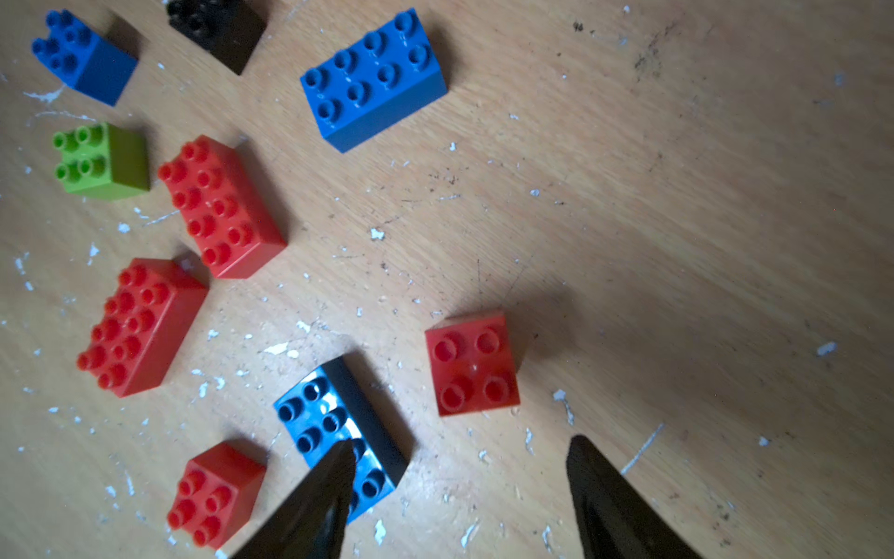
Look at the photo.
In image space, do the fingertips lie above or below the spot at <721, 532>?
Above

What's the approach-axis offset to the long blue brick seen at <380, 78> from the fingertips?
Around 9.9 centimetres

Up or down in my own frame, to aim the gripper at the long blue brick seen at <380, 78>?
Up

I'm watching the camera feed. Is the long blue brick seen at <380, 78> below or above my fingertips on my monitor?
Above

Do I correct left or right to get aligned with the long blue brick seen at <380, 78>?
Left

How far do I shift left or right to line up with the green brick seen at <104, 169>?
18.7 centimetres to the left

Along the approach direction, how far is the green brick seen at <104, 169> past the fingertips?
Around 10.8 centimetres

